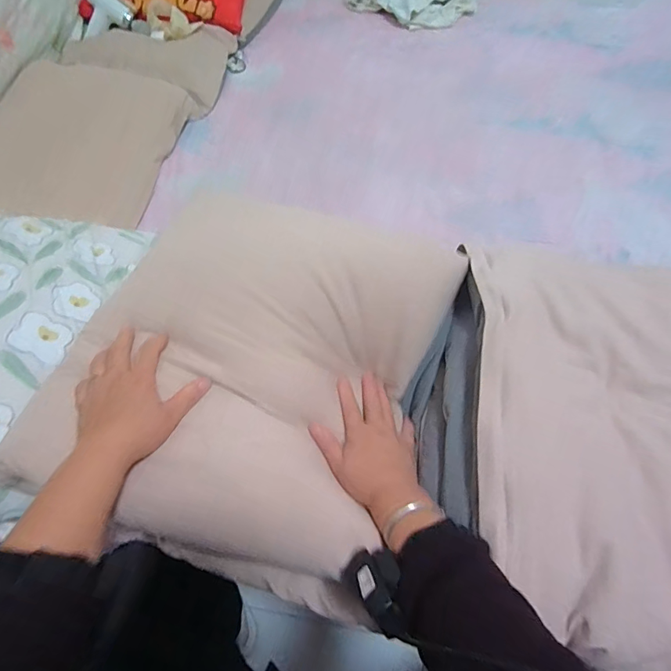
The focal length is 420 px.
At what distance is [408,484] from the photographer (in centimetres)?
44.1

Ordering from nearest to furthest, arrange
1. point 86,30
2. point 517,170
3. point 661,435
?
point 661,435 < point 517,170 < point 86,30

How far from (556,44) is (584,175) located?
1.639 feet

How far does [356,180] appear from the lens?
0.840 m

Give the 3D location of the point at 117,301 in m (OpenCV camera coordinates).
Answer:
(-0.277, -0.044, 0.530)

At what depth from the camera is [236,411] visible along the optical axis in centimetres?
45.9

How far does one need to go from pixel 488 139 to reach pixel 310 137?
1.246 feet

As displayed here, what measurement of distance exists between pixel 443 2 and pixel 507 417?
117.7 cm

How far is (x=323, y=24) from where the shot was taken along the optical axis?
1136 millimetres

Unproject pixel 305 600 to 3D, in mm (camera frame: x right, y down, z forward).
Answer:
(-34, 290, 481)

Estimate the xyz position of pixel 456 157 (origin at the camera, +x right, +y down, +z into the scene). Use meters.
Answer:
(0.245, -0.364, 0.839)

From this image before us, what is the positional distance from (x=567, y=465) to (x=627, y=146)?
0.770 m

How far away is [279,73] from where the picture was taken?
1.033 m

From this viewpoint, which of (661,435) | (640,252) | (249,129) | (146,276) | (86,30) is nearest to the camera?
(661,435)

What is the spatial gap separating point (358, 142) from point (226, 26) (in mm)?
521

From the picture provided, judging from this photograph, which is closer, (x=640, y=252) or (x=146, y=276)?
(x=146, y=276)

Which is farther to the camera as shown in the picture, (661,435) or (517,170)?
(517,170)

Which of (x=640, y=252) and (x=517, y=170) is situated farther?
(x=517, y=170)

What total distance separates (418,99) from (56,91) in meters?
0.747

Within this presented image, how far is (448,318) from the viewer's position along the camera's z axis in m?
0.549

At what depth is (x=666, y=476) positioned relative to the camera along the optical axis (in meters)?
0.419

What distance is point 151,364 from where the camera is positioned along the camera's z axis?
0.452 m

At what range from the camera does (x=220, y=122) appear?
3.075 feet
